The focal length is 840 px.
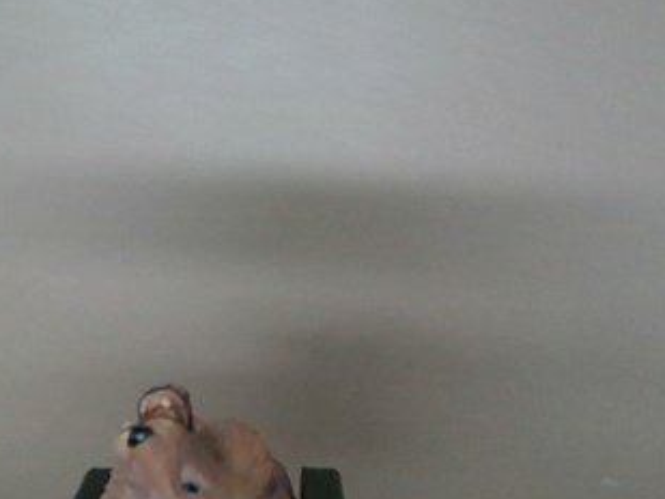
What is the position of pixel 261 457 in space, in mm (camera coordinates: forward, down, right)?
(146, 36, -13)

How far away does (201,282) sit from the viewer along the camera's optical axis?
316mm

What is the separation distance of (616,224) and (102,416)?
0.688 feet

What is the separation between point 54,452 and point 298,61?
0.18 metres

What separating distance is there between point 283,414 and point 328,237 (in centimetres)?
7.2

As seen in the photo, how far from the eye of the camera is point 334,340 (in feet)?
1.06

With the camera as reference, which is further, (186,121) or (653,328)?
(653,328)

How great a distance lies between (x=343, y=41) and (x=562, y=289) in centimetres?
12.4

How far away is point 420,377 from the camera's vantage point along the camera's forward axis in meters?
0.33

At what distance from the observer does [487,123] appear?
311mm

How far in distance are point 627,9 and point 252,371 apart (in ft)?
0.63

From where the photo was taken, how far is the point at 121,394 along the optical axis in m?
0.32

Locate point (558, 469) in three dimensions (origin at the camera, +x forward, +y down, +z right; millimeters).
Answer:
(337, 85, 87)

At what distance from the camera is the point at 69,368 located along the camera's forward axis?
0.32 metres

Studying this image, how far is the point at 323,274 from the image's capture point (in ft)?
1.04

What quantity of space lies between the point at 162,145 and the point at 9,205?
0.06 metres

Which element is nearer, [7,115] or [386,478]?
[7,115]

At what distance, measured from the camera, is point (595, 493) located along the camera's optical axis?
1.114 feet

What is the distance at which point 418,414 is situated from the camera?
0.33 m

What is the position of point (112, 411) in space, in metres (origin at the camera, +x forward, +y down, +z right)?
(0.324, 0.063, -0.086)
